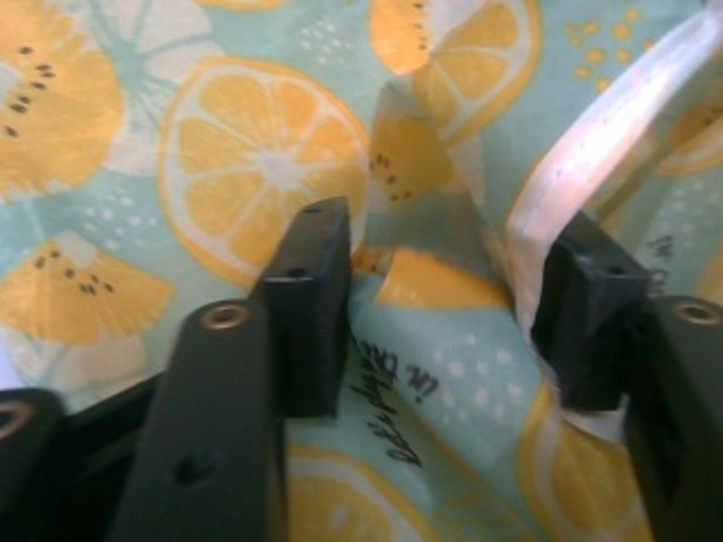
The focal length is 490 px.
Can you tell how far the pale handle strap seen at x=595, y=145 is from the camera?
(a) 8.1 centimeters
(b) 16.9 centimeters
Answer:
a
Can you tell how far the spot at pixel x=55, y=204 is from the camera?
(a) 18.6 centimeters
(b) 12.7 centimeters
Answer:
b
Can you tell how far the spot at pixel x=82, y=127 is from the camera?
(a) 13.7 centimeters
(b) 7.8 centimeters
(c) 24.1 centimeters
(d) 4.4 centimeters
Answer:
a
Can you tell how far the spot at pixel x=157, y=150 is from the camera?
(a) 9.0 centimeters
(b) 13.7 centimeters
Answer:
b
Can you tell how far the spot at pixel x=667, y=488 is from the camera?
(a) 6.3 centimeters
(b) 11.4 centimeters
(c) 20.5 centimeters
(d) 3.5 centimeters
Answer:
a
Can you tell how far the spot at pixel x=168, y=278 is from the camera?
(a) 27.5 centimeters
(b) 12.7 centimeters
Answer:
b
